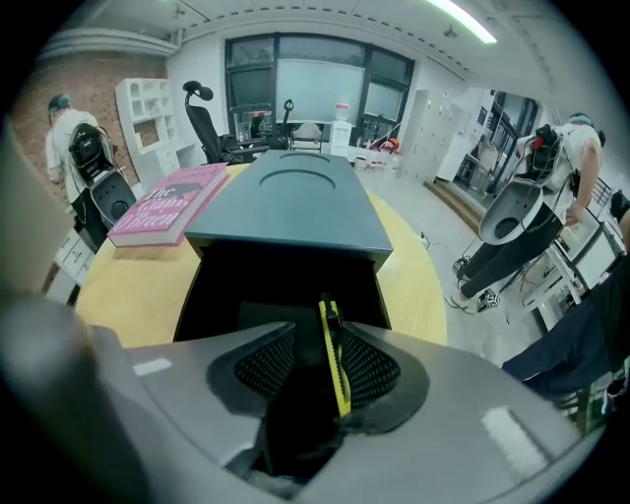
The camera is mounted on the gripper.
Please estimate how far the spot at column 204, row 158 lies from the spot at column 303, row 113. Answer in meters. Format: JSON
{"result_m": 2.08}
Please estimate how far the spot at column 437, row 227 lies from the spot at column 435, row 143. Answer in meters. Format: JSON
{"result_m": 1.89}
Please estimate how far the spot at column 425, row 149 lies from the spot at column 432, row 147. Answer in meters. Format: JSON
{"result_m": 0.16}
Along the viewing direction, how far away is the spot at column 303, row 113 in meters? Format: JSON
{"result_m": 2.20}
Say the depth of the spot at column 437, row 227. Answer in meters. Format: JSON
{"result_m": 1.56}
